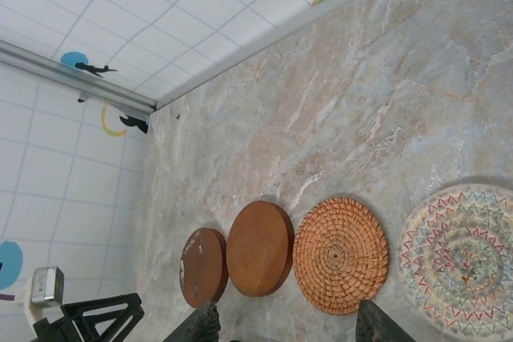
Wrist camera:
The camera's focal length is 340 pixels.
Of the plain brown coaster @ (260, 246) and the woven coaster @ (340, 246), which is nearer to your fingertips?
woven coaster
